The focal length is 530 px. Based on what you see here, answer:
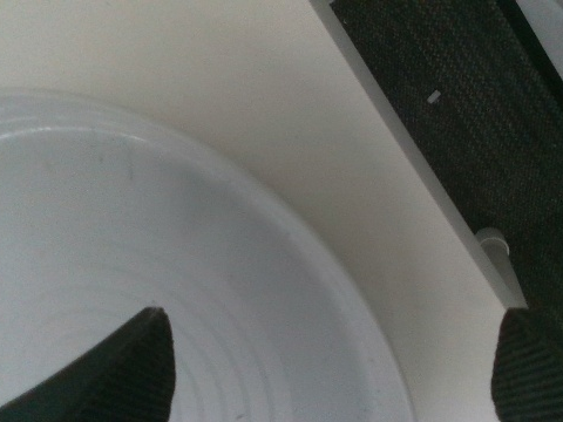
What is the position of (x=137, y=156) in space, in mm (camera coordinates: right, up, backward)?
(-39, 15, -147)

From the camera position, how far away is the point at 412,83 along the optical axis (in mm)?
789

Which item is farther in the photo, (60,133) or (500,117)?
(500,117)

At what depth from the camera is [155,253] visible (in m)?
0.155

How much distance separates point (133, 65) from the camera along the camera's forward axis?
0.141 metres

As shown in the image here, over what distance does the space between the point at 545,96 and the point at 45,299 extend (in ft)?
2.494

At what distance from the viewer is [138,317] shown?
112 millimetres

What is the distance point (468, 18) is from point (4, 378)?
2.440 feet

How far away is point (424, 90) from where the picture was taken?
787 millimetres

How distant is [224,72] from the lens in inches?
5.35

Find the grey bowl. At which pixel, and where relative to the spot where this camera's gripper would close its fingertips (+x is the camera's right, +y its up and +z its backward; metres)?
(104, 270), offset (-0.064, 0.014, -0.042)

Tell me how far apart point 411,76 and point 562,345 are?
0.741 m

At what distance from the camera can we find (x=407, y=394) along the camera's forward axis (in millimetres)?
150

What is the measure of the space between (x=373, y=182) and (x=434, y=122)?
0.706 metres

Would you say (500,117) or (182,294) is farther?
(500,117)

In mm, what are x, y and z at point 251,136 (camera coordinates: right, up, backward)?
(-8, 20, -139)

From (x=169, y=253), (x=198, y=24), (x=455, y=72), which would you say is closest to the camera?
(x=198, y=24)

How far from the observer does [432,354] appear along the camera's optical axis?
14.5 centimetres
